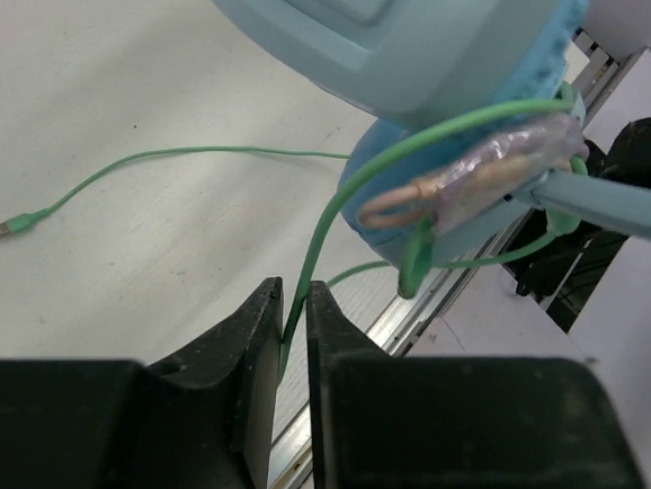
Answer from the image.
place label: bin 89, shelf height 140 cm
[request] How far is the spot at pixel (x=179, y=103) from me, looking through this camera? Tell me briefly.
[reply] Approximately 40.7 cm.
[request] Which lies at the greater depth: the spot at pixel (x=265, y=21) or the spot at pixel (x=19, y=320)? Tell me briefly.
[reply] The spot at pixel (x=19, y=320) lies farther out.
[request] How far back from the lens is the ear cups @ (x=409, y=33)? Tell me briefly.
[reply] Roughly 8.6 cm.
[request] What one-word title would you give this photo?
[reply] Untangling
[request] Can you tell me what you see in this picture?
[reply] A black gripper is closed around a green cable beside light blue objects that look like headphones, above a pale surface with a metal edge.
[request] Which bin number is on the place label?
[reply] Bin 89
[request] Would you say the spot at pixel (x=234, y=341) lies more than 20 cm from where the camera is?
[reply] no
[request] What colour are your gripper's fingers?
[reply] Black
